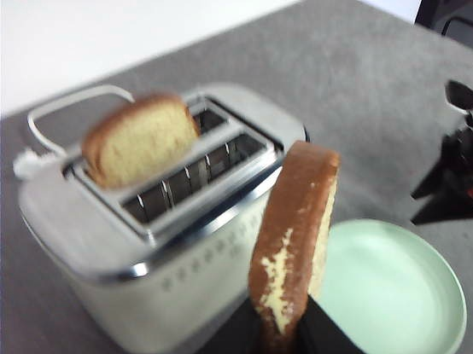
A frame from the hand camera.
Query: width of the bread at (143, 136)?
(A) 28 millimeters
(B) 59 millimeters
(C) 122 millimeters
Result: B
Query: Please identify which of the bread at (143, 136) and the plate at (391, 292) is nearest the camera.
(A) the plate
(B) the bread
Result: B
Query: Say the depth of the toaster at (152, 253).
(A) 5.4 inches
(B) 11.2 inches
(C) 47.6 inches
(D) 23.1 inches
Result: B
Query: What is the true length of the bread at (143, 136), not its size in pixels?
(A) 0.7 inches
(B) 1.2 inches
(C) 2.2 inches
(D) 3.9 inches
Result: D
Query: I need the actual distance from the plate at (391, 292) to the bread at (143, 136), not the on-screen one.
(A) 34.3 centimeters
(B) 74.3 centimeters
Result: A
